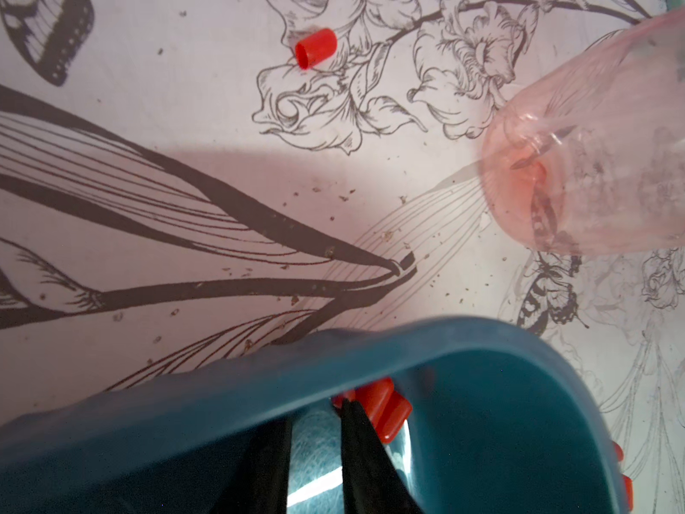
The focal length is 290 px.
From the look of it, the surface at (156, 55) is 9.3 cm from the camera.
The surface at (26, 286) lies at a distance from the surface at (21, 130) of about 4.3 cm.
Measured in 3D, the distance from the surface at (51, 364) to the surface at (156, 55) is 9.8 cm.
Relative to the camera, the surface at (91, 245) sits at a depth of 8.2 cm.
